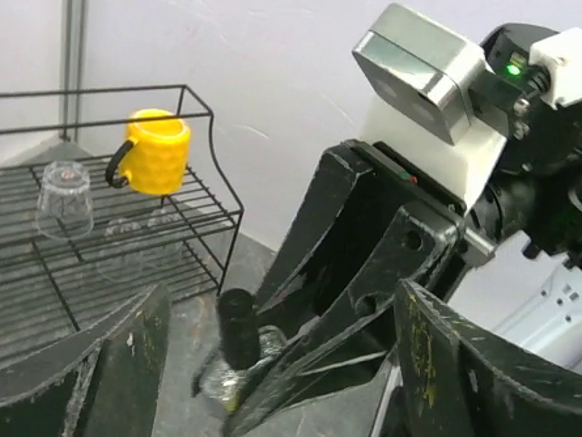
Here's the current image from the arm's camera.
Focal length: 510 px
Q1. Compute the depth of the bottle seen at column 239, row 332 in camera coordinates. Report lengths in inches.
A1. 7 in

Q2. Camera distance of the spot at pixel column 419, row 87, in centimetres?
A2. 17 cm

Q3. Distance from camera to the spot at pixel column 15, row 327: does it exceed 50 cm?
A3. yes

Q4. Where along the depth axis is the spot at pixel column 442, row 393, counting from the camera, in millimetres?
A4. 109 mm

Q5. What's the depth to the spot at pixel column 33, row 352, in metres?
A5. 0.61 m

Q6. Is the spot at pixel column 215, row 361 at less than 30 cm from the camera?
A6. yes

